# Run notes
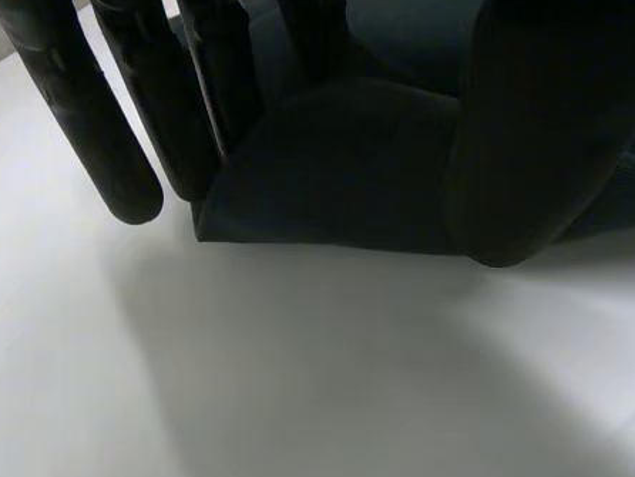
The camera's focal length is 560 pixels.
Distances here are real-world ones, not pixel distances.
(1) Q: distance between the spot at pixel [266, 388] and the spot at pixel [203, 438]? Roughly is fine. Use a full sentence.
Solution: From the spot at pixel [266, 388] to the spot at pixel [203, 438] it is 2cm.
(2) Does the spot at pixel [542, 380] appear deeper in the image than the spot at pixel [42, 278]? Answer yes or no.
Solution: No
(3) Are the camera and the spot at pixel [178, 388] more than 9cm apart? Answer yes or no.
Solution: Yes
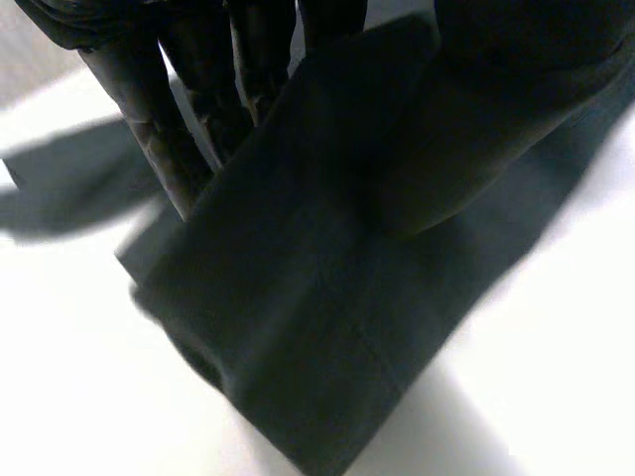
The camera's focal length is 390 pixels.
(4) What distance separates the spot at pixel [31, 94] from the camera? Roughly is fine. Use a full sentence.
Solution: Measured from the camera, the spot at pixel [31, 94] is 64cm away.
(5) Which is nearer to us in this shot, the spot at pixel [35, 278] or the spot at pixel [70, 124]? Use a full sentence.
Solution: From the camera's viewpoint, the closer of the spot at pixel [35, 278] and the spot at pixel [70, 124] is the spot at pixel [35, 278].
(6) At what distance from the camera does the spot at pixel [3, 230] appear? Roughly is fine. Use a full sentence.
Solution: Looking through the camera, the spot at pixel [3, 230] is about 29cm away.
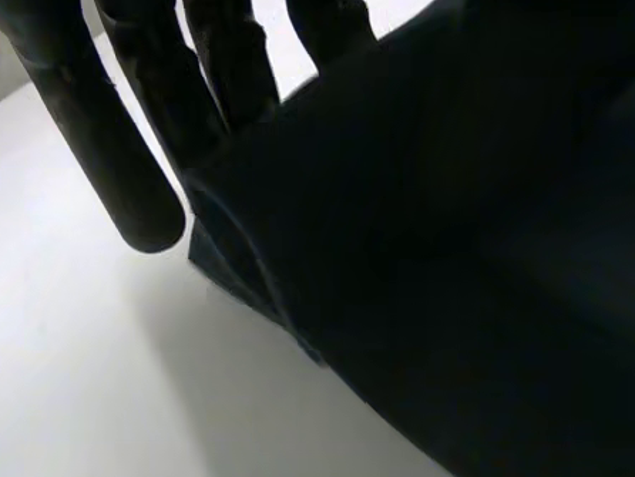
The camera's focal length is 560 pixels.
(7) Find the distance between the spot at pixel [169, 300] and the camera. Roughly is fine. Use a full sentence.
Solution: The picture puts the spot at pixel [169, 300] at a depth of 20cm.
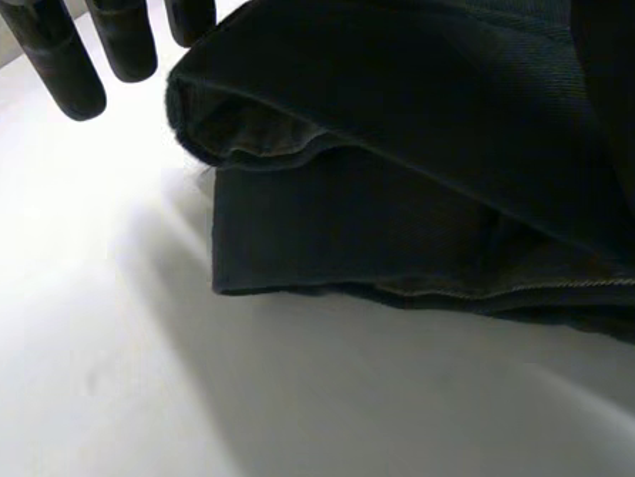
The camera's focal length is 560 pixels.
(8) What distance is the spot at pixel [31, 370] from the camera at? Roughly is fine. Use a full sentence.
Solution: The distance between the lens and the spot at pixel [31, 370] is 19cm.
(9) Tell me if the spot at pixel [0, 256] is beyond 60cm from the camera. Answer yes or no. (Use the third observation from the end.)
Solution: No
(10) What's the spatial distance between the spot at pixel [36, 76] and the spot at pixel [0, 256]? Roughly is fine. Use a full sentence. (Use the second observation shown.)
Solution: The actual distance between the spot at pixel [36, 76] and the spot at pixel [0, 256] is close to 52cm.
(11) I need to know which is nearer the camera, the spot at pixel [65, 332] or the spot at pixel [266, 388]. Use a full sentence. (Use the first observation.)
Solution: Weighing the spot at pixel [65, 332] against the spot at pixel [266, 388] for camera distance, the nearer is the spot at pixel [266, 388].
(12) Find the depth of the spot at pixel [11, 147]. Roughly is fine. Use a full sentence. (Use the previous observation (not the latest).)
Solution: Seen from the camera, the spot at pixel [11, 147] lies at a depth of 40cm.
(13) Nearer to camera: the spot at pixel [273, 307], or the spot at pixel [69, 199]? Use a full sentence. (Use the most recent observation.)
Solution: Of the spot at pixel [273, 307] and the spot at pixel [69, 199], the camera is closer to the spot at pixel [273, 307].
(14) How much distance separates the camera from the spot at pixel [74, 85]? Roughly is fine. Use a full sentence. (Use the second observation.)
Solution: The estimated depth of the spot at pixel [74, 85] from the camera is 59cm.
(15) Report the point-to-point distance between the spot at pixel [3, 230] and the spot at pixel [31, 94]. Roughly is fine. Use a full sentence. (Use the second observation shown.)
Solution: The vector from the spot at pixel [3, 230] to the spot at pixel [31, 94] has a length of 49cm.
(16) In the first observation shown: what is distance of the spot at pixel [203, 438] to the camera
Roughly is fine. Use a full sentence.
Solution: The range from the camera to the spot at pixel [203, 438] is 13cm.
